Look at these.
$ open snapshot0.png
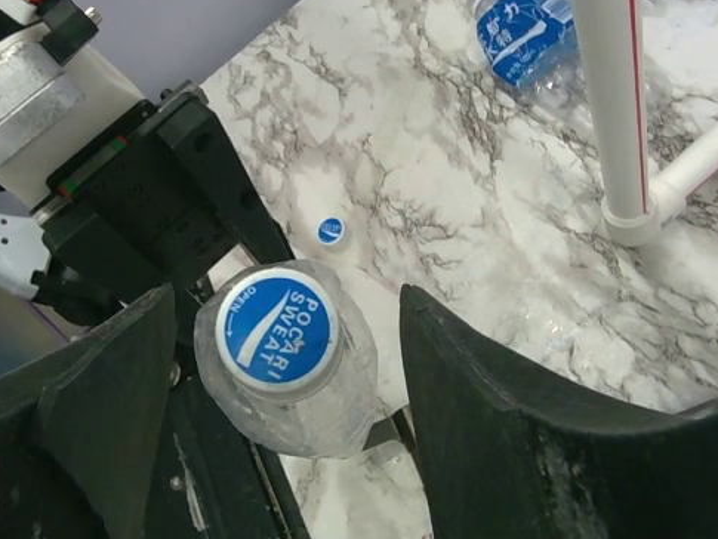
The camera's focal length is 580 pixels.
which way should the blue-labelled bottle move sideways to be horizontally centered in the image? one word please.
Left
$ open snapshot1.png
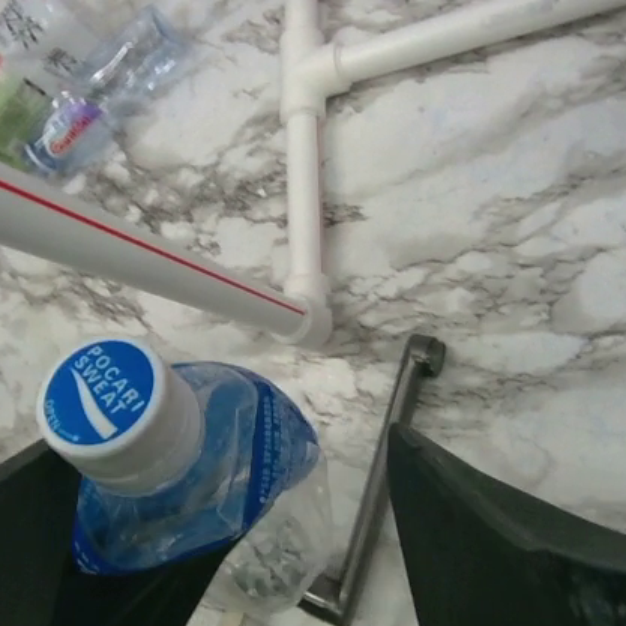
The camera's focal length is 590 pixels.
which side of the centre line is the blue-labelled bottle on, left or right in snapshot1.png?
Left
